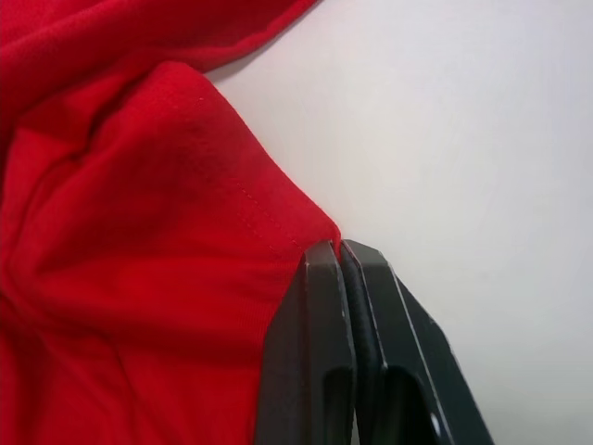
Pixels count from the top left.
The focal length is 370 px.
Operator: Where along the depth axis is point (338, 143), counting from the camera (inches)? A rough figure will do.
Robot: Approx. 4 inches.
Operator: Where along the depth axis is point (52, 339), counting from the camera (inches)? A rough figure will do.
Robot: Approx. 4 inches.
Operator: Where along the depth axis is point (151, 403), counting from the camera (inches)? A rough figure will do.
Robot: Approx. 4 inches.
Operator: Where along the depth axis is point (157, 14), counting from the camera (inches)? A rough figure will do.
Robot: Approx. 4 inches.
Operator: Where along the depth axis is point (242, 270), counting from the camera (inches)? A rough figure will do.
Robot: Approx. 4 inches.
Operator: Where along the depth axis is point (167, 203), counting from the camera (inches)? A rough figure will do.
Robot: Approx. 4 inches.
